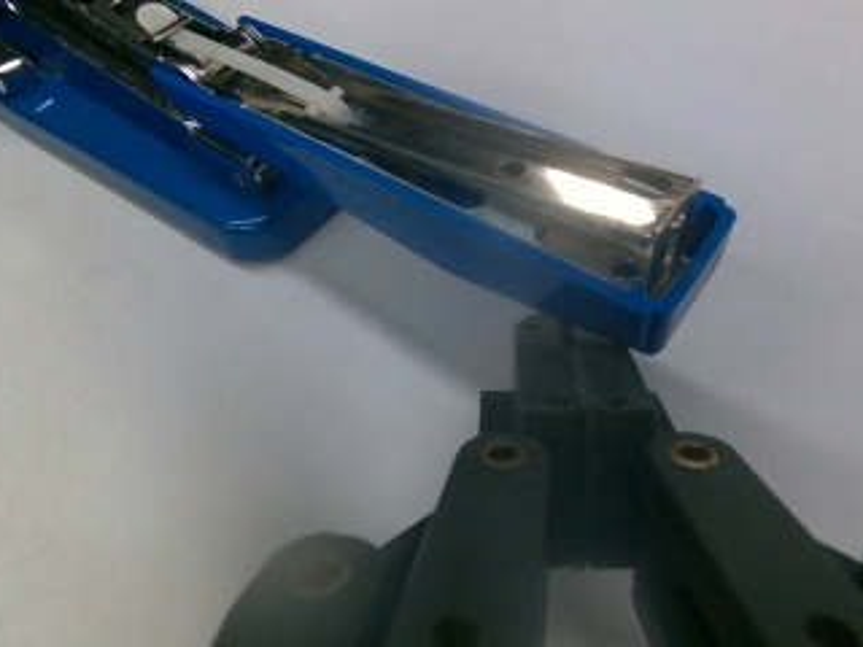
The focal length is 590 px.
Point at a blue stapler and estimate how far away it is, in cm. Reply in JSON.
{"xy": [257, 133], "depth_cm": 11.0}
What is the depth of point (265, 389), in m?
0.12
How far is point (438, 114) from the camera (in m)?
0.10
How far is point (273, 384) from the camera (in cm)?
11.5
